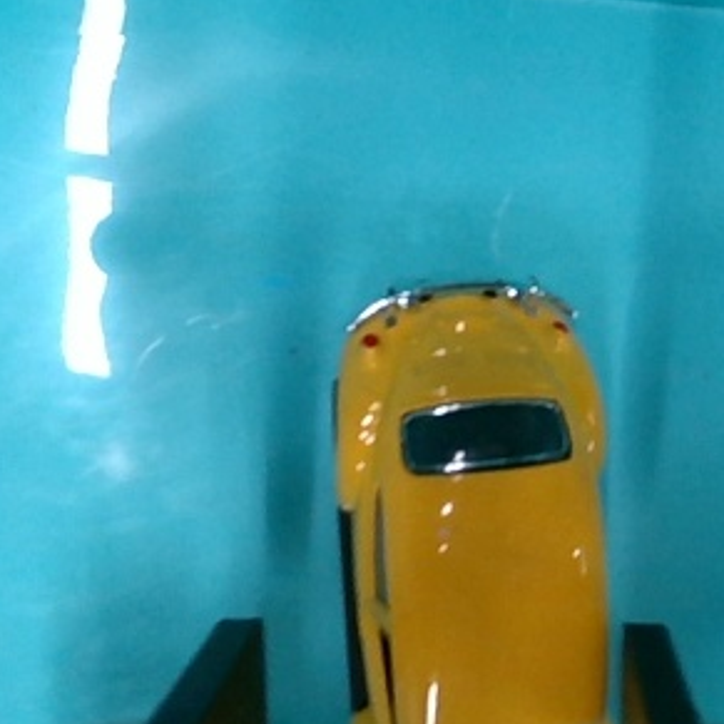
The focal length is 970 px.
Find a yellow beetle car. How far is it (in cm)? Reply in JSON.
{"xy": [468, 595], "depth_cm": 13.9}
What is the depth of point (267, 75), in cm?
16.9
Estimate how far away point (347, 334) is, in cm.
16.0
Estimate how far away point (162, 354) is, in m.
0.17
